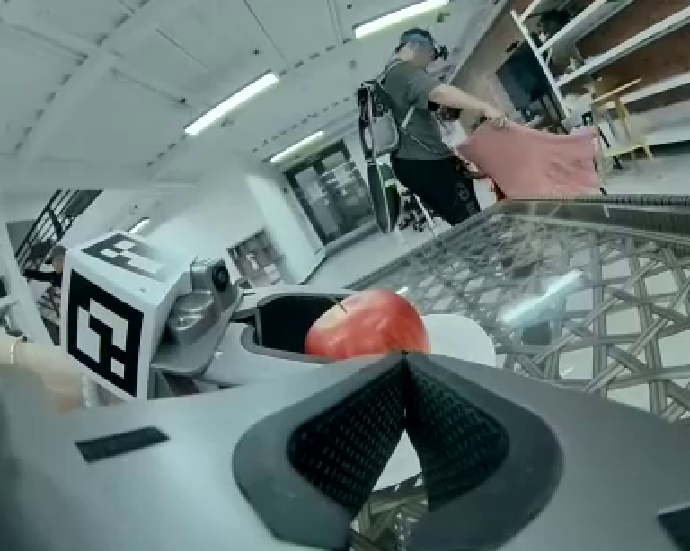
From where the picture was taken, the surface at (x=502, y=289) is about 24cm away.
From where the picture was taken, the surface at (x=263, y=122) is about 410cm away.
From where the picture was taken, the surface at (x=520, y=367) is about 16cm away.
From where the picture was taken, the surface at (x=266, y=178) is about 492cm away.
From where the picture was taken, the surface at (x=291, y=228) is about 515cm away.
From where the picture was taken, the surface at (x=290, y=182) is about 534cm away.
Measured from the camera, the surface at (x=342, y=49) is 292cm away.
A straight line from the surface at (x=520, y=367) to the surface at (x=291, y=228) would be 520cm long.
